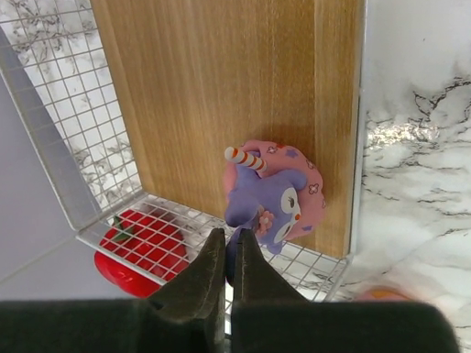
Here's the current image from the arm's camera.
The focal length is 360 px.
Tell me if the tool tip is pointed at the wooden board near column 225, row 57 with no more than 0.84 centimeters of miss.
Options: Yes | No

No

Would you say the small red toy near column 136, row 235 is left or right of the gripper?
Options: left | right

left

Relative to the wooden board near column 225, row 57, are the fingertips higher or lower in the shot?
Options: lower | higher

lower

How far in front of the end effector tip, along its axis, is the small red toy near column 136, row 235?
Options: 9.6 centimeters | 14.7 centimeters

9.6 centimeters

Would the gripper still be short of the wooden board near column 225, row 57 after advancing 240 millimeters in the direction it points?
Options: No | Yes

No

